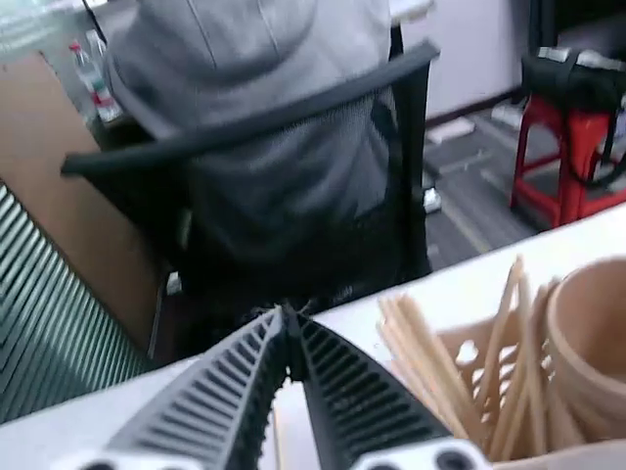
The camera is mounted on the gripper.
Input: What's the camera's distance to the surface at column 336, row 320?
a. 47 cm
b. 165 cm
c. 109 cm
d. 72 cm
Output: a
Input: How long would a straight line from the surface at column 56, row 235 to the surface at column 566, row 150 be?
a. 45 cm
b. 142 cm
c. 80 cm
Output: b
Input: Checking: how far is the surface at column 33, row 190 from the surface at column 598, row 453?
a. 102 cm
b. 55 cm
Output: a
